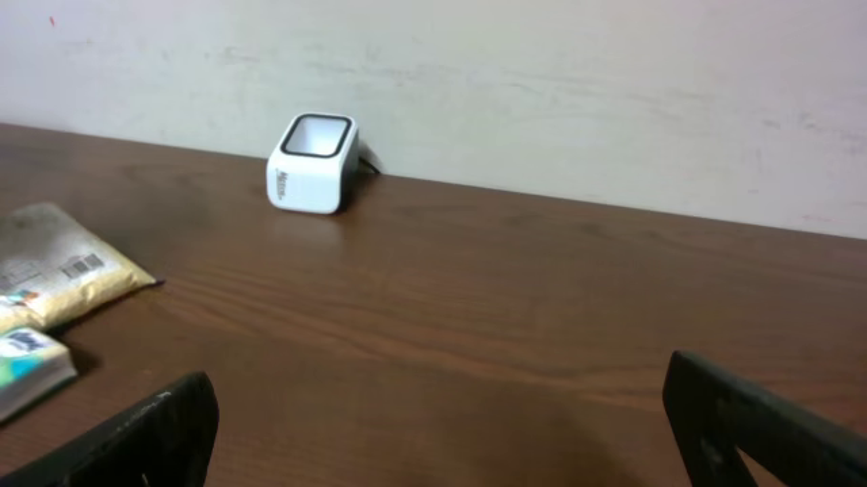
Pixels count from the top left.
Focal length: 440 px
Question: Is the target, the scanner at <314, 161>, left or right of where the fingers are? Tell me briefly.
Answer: The scanner at <314, 161>? left.

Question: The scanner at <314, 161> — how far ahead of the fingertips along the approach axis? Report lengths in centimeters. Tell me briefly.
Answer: Something like 41.5 cm.

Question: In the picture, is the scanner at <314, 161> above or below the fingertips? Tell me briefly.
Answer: In the picture, the scanner at <314, 161> is above the fingertips.

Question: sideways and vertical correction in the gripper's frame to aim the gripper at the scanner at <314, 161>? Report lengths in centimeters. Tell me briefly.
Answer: Shift 13.2 cm to the left and 5.2 cm down.

